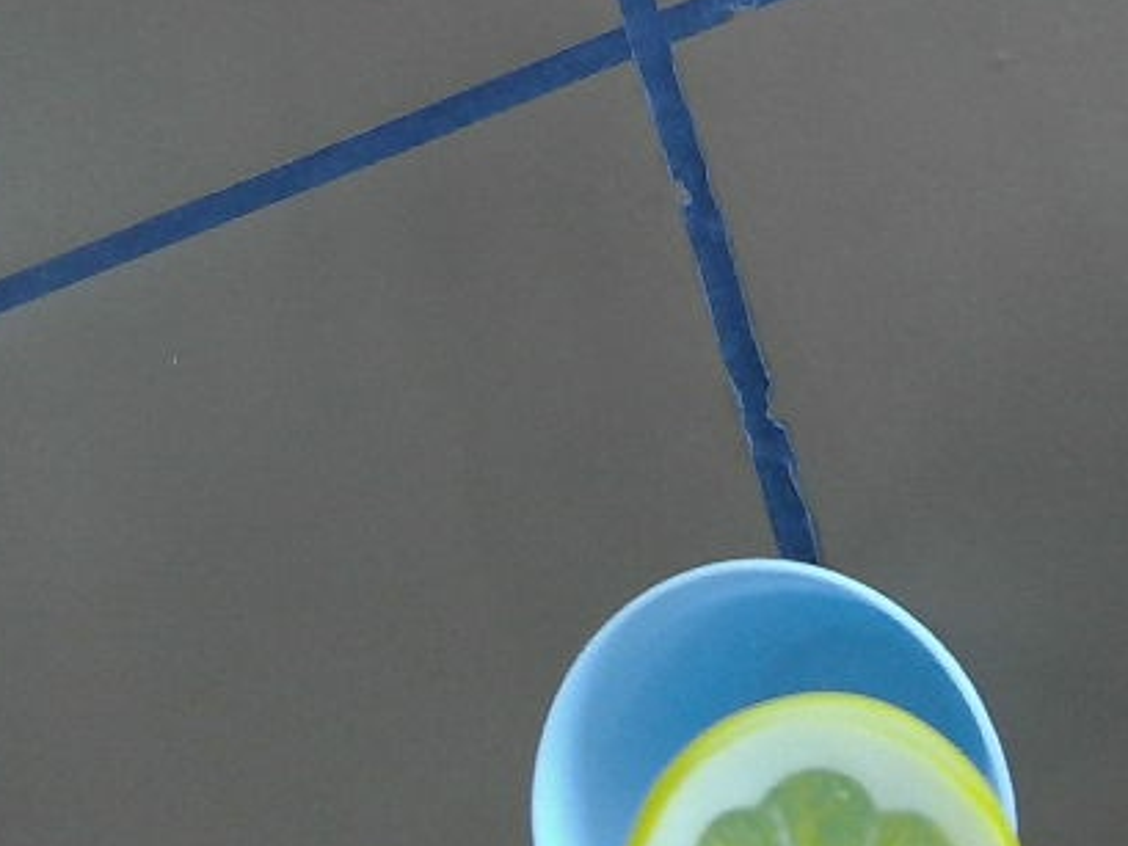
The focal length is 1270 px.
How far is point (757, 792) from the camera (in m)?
0.14
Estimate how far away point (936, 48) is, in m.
0.31
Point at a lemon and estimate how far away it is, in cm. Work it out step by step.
Position in the image: (817, 803)
Edges: (646, 803), (999, 803)
Span in pixels = 999 - 646 = 353 px
Actual span: about 3.8 cm
Distance from the camera = focal length * actual span / span in pixels = 1270 * 3.8 / 353 = 13.7 cm
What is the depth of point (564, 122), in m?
0.33
